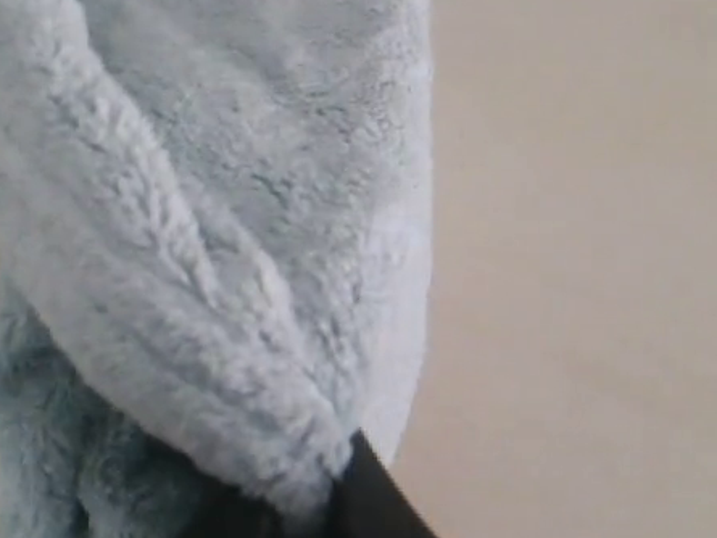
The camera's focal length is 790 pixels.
The direct distance between the surface at (x=521, y=91) and the surface at (x=687, y=477) works out to 138 millimeters.
From the lens, the surface at (x=521, y=91) is about 284 millimeters away.
The surface at (x=711, y=123) appears at a camera distance of 280 millimeters.
Measured from the camera, the surface at (x=529, y=387) is 264 millimeters away.
Straight-line distance, the surface at (x=509, y=155) to the surface at (x=513, y=387): 80 millimeters.
The scene depth at the surface at (x=622, y=446) is 259 millimeters.
The range from the camera to the surface at (x=509, y=155) is 279 millimeters.
